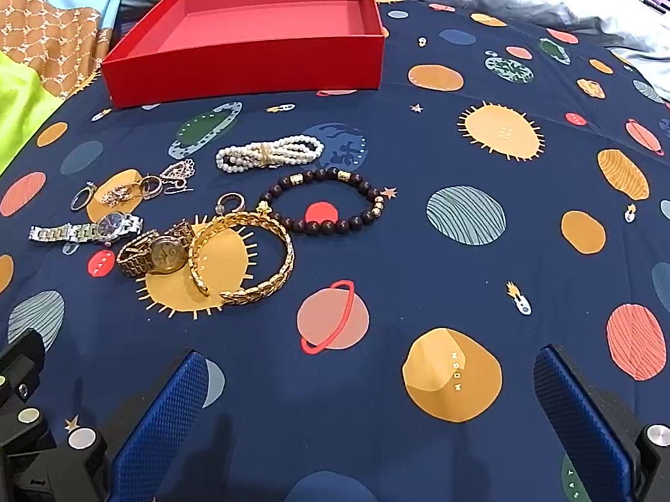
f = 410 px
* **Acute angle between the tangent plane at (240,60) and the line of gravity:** 1 degree
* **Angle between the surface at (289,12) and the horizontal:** 3 degrees
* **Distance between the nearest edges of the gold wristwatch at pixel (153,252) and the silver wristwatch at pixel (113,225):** 0.5 in
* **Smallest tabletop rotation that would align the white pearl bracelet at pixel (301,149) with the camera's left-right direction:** 10 degrees
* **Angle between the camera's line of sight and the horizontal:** 54 degrees
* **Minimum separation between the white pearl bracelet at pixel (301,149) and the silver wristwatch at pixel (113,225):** 2.4 in
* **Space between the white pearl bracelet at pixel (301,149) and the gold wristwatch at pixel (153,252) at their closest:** 1.9 in
